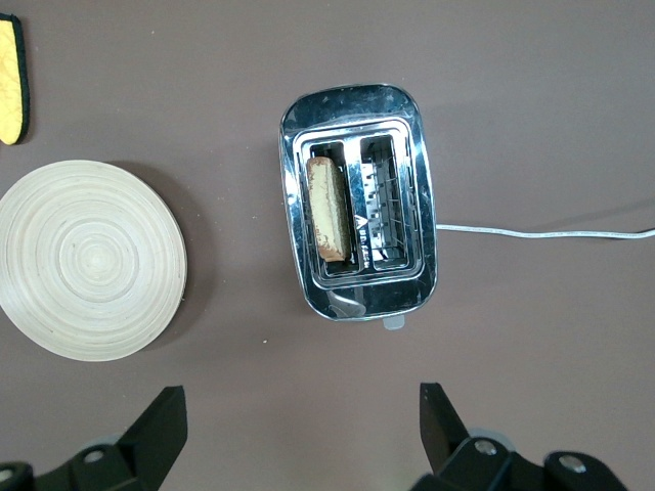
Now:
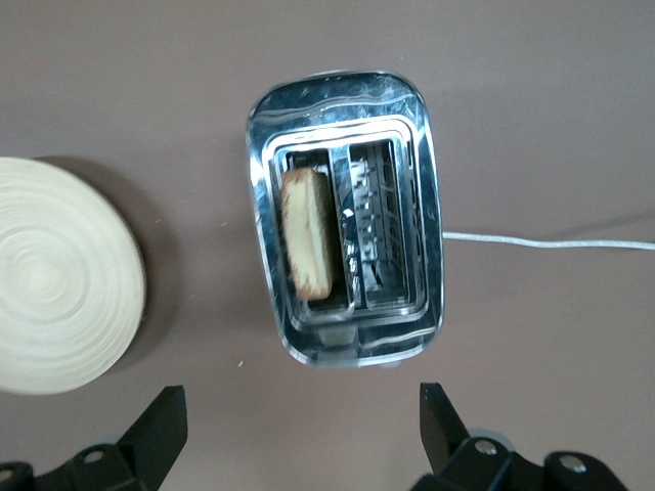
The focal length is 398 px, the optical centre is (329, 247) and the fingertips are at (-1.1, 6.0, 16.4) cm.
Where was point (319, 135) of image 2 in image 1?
[336, 132]
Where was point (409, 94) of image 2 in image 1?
[406, 100]
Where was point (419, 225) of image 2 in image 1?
[415, 202]
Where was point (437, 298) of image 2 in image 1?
[431, 260]
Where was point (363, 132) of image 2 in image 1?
[370, 130]
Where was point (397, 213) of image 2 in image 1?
[398, 196]
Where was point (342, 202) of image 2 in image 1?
[354, 183]
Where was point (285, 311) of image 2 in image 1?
[307, 273]
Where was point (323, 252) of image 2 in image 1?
[339, 226]
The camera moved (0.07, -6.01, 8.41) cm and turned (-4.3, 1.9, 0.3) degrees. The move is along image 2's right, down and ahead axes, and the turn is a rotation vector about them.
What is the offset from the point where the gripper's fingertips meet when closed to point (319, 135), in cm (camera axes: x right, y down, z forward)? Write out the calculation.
Same point in image 1: (336, 132)
Lens distortion: small
Without the rotation = (336, 132) rotated by (4.3, -1.9, -0.3) degrees = (322, 99)
Parallax in y = 99 - 135 = -36 px
Pixels from centre = 99 - 247 = -148 px
Depth = (focal length * move down - pixels from centre * move ahead) / parallax = (398 * (-6.01) - (-148) * 8.41) / (-36) = (-2391.98 - (-1244.68)) / (-36) = -1147.3 / (-36) = 31.9 cm
Right of the camera = (x - centre x) * depth / focal length = (319 - 329) * 31.9 / 398 = -0.8 cm
Down from the camera = (y - centre y) * depth / focal length = (135 - 247) * 31.9 / 398 = -9.0 cm
From the fingertips = (right, down, depth) - fingertips = (-0.8, -9.0, 31.9) - (-1.1, 6.0, 16.4) = (0.3, -15.0, 15.5) cm
Would closing now pinch that exact spot? no
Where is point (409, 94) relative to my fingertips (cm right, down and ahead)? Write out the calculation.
Same point in image 1: (406, 100)
Lens distortion: small
Without the rotation = (406, 100) rotated by (4.3, -1.9, -0.3) degrees = (394, 66)
Parallax in y = 66 - 94 = -28 px
Pixels from centre = 66 - 247 = -181 px
Depth = (focal length * move down - pixels from centre * move ahead) / parallax = (398 * (-6.01) - (-181) * 8.41) / (-28) = (-2391.98 - (-1522.21)) / (-28) = -869.77 / (-28) = 31.1 cm
Right of the camera = (x - centre x) * depth / focal length = (409 - 329) * 31.1 / 398 = 6.3 cm
Down from the camera = (y - centre y) * depth / focal length = (94 - 247) * 31.1 / 398 = -12.0 cm
From the fingertips = (right, down, depth) - fingertips = (6.3, -12.0, 31.1) - (-1.1, 6.0, 16.4) = (7.4, -18.0, 14.7) cm
Would closing now pinch that exact spot? no
